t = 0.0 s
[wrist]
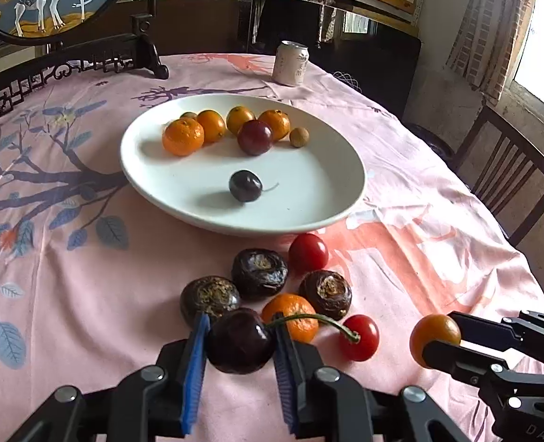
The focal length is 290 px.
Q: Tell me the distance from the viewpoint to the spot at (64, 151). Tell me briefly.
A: Roughly 281 millimeters from the viewpoint.
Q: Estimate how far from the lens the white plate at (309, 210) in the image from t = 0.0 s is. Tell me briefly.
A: It's 274 millimeters away.
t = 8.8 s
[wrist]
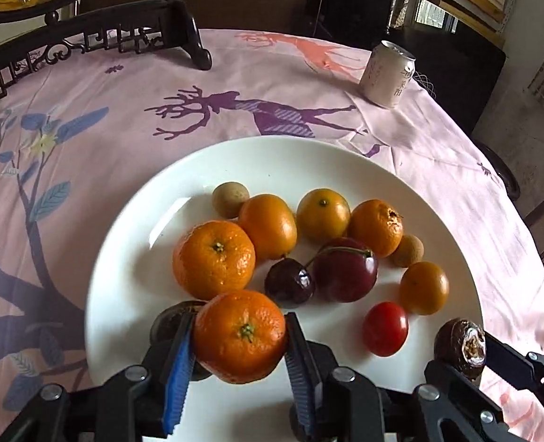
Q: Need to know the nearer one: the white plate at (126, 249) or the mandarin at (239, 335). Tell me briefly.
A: It's the mandarin.
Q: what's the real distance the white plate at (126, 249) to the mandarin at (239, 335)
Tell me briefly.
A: About 89 millimeters apart.
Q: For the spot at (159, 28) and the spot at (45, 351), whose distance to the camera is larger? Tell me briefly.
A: My answer is the spot at (159, 28).
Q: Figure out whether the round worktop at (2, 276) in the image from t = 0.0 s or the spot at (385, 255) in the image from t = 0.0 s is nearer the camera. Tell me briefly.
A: The round worktop at (2, 276) in the image from t = 0.0 s, I think.
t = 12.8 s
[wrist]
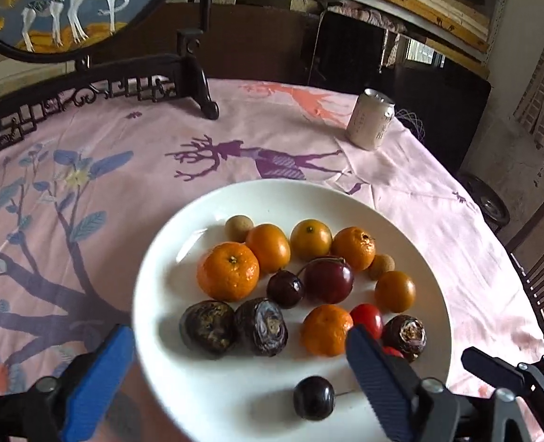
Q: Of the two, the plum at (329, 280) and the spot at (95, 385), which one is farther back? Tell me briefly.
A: the plum at (329, 280)
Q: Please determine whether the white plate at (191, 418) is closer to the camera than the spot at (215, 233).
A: yes
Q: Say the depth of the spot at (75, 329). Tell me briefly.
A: It's 169 millimeters away.
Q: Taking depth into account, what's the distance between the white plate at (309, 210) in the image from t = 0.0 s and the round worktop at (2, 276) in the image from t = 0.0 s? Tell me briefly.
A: Roughly 285 millimeters.
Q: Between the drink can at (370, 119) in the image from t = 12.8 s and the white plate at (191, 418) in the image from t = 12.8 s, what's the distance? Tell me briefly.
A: Around 444 millimeters, point to point.
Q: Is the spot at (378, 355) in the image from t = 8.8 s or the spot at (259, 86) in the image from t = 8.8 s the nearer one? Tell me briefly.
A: Going with the spot at (378, 355) in the image from t = 8.8 s.
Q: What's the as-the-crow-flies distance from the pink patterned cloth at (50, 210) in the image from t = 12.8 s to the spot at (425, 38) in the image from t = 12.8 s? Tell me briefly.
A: Approximately 1447 millimeters.
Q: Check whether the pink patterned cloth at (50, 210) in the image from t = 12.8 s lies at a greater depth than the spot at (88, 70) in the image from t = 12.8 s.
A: no
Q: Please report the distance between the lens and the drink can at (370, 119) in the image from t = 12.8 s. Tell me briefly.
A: Close to 420 millimeters.
